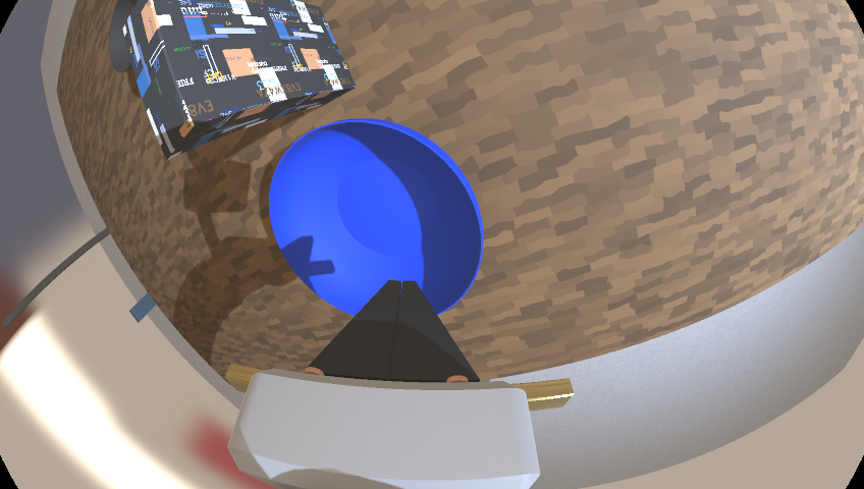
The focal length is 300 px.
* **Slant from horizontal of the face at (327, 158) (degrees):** 36
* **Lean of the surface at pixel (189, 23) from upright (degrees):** 0
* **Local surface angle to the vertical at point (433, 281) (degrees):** 44
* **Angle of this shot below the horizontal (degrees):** 56
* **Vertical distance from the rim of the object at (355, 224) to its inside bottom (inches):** 1.8
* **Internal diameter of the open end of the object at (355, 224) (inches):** 6.0
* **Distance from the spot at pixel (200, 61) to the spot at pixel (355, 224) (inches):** 7.0
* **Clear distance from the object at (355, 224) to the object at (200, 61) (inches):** 0.7
